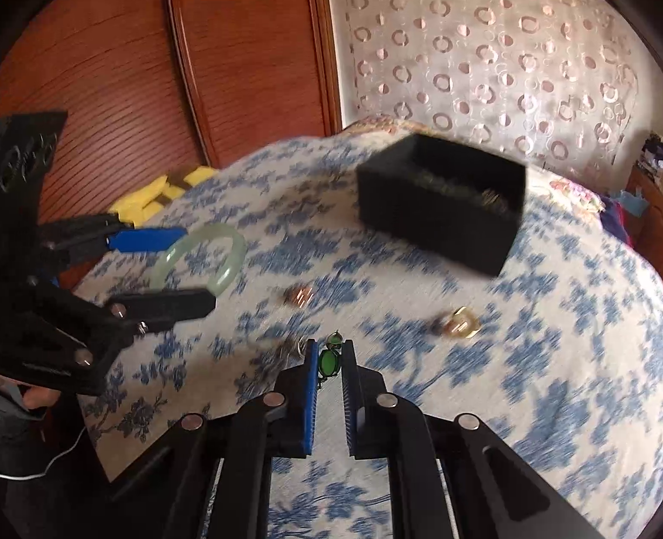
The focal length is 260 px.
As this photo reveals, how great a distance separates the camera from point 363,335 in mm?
156

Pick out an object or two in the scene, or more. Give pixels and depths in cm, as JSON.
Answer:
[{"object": "green-stone pendant", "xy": [329, 364], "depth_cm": 12.0}]

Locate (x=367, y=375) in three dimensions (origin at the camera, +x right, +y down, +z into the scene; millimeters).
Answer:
(14, 40, 93)

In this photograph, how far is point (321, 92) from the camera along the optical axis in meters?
1.13

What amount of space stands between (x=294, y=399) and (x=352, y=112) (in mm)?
2474

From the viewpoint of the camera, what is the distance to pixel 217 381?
0.463 ft

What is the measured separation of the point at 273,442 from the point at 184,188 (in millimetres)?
655

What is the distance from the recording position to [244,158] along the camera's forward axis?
404mm

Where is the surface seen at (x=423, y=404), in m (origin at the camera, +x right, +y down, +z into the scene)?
(0.049, 0.071, 0.121)

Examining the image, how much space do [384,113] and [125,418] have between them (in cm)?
237.6

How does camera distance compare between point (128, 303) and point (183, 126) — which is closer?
point (128, 303)

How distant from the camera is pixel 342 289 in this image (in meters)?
0.18

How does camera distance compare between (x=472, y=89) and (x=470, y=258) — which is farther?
(x=472, y=89)

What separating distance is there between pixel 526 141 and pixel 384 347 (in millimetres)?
2096

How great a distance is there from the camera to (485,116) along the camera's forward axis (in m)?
1.46

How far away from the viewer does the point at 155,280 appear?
6.09 inches

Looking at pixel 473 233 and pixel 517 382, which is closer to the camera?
pixel 517 382

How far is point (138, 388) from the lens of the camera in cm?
13.6
